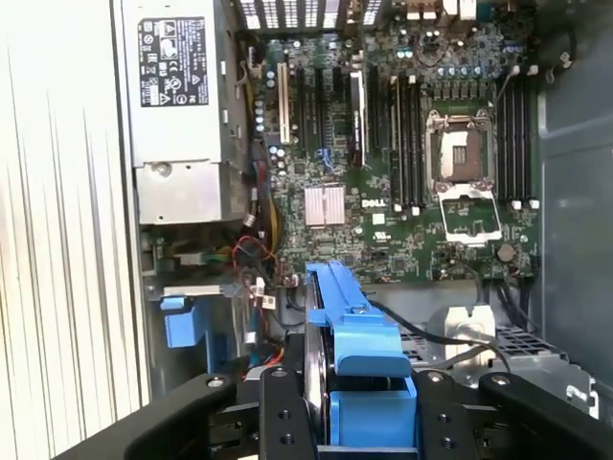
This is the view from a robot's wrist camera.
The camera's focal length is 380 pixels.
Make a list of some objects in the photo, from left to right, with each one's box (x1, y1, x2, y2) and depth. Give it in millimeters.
- green motherboard: [251, 15, 539, 283]; 431 mm
- white plastic connector: [261, 295, 276, 310]; 395 mm
- black RAM slot: [295, 67, 308, 150]; 415 mm
- blue plastic bracket: [306, 262, 411, 378]; 92 mm
- black RAM slot: [314, 69, 327, 149]; 417 mm
- blue plastic bracket: [329, 378, 417, 448]; 88 mm
- black RAM slot: [350, 72, 365, 168]; 356 mm
- black RAM slot: [367, 66, 380, 150]; 417 mm
- black RAM slot: [389, 80, 404, 209]; 420 mm
- black RAM slot: [398, 75, 417, 206]; 422 mm
- black RAM slot: [408, 84, 423, 206]; 423 mm
- black RAM slot: [496, 83, 509, 200]; 424 mm
- black RAM slot: [513, 78, 528, 199]; 421 mm
- black RAM slot: [522, 78, 534, 199]; 422 mm

